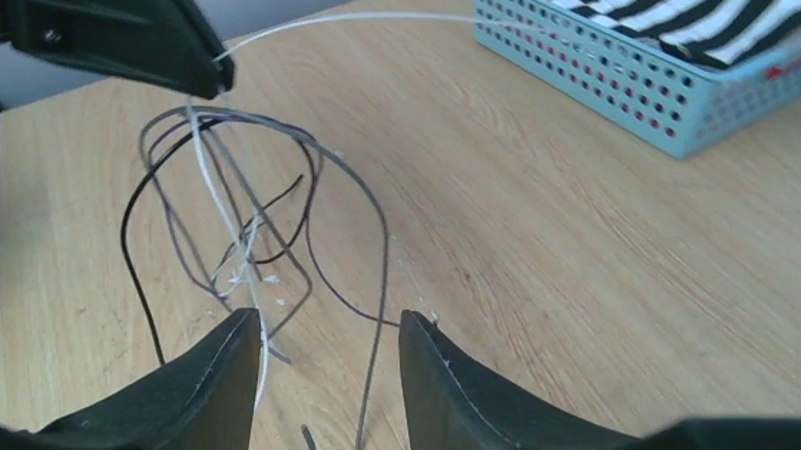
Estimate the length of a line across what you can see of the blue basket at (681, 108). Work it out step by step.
Physical span ≈ 26.4 cm
Opposite edges: (485, 21), (763, 114)
Span in pixels = √((763 − 485)² + (114 − 21)²) = 293 px
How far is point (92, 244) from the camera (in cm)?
47.7
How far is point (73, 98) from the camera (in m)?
0.65
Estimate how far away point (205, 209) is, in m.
0.49
